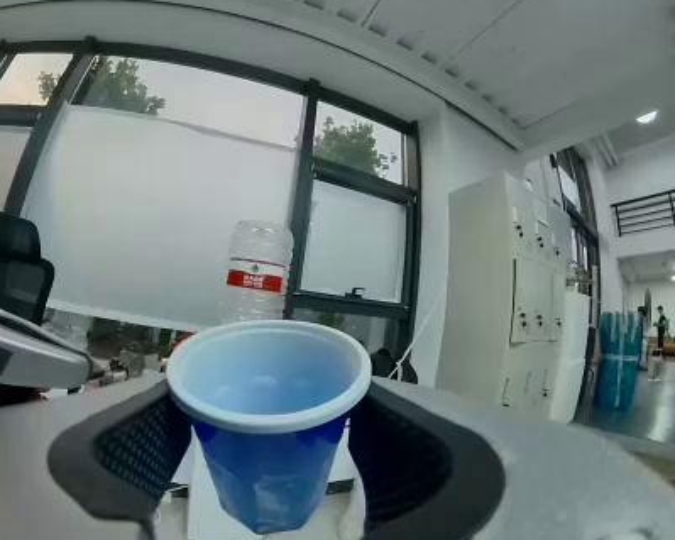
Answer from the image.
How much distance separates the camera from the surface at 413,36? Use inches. 54.7 in
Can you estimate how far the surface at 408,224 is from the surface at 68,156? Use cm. 222.5 cm
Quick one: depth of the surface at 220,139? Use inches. 50.6 in
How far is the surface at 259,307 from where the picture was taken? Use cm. 80.8 cm
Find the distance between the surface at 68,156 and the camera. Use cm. 86.0 cm
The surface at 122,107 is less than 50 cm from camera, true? Nope
